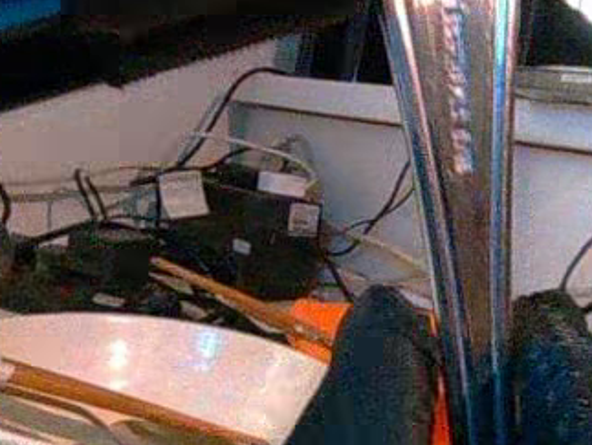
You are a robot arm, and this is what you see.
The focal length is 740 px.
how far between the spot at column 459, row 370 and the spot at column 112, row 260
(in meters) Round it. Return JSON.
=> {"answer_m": 0.51}
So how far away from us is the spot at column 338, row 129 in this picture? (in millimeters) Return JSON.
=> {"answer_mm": 809}
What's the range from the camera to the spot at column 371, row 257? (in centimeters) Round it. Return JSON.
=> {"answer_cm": 75}
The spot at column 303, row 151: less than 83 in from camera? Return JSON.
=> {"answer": true}
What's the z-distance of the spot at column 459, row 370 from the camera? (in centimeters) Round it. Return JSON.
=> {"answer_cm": 8}
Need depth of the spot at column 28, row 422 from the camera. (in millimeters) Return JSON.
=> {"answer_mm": 278}
